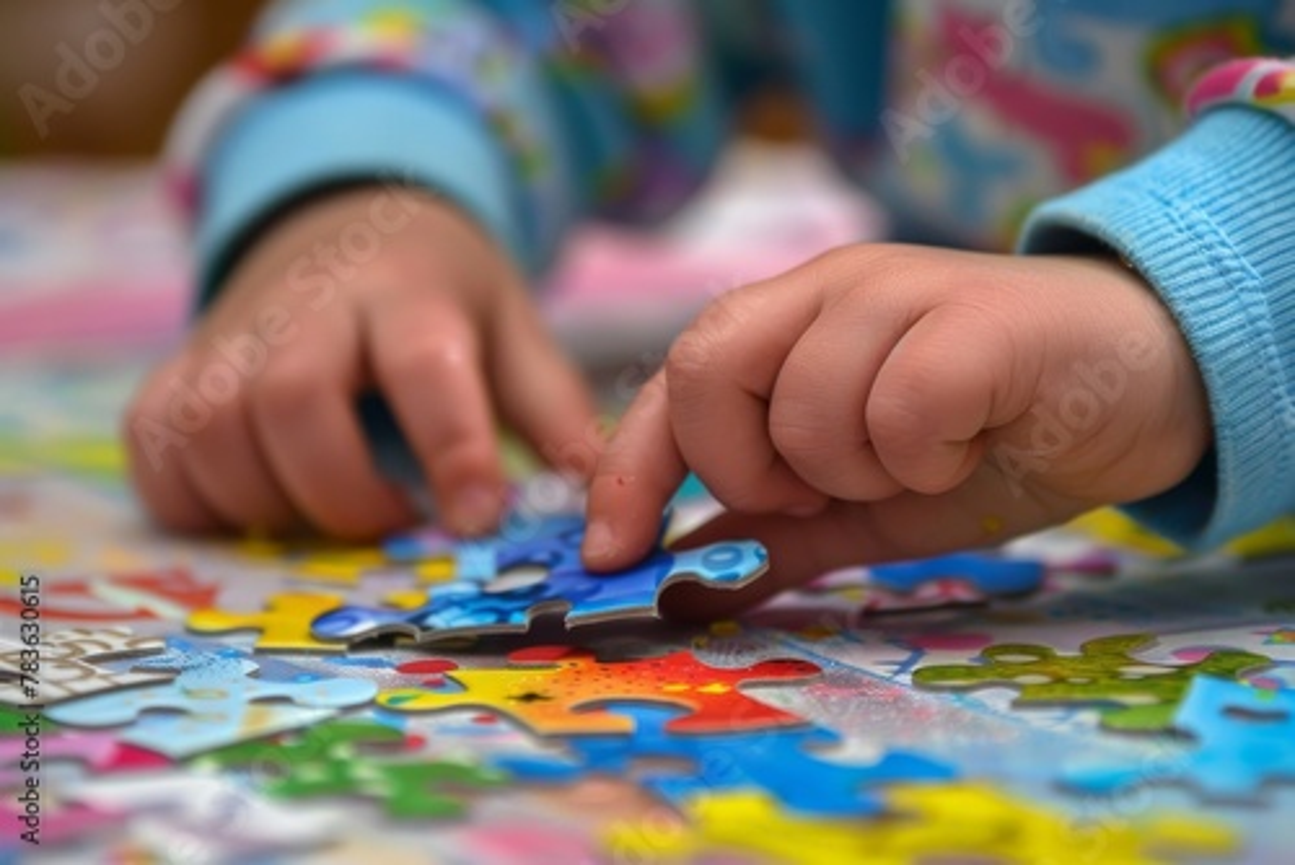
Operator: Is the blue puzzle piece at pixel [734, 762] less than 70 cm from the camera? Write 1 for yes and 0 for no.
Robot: 1
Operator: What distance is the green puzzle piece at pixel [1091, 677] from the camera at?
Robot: approx. 36.9 cm
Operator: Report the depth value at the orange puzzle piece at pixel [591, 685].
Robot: approx. 36.9 cm
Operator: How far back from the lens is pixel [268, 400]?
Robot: approx. 48.6 cm
